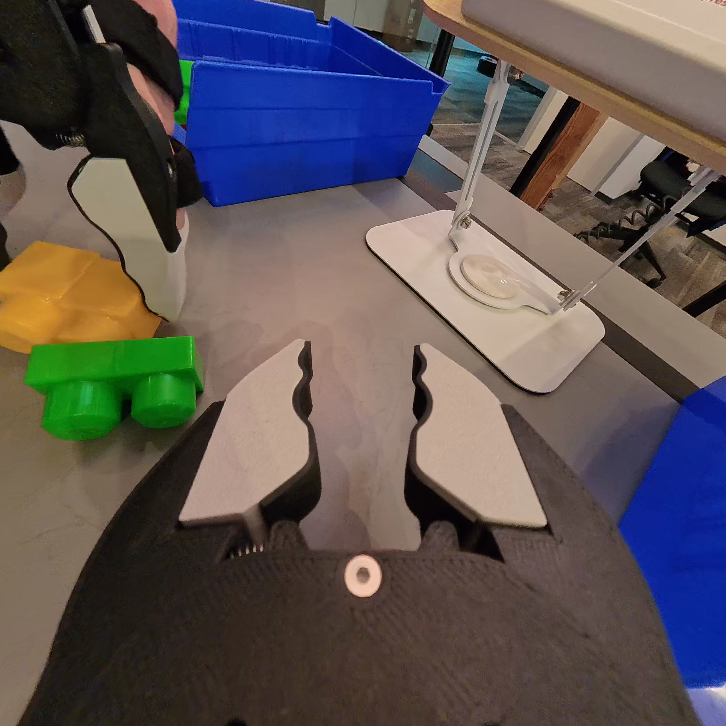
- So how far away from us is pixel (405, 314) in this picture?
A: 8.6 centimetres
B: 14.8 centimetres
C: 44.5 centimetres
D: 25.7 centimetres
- D: 25.7 centimetres
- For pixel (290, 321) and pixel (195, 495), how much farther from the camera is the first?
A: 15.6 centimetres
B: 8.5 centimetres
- A: 15.6 centimetres
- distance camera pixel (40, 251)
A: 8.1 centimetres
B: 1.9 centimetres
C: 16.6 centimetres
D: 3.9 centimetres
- C: 16.6 centimetres
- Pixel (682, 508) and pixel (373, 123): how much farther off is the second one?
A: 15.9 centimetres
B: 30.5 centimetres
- A: 15.9 centimetres
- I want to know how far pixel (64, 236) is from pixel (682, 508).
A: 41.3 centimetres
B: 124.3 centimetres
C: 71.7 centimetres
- A: 41.3 centimetres
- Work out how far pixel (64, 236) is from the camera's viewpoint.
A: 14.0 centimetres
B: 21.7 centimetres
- B: 21.7 centimetres
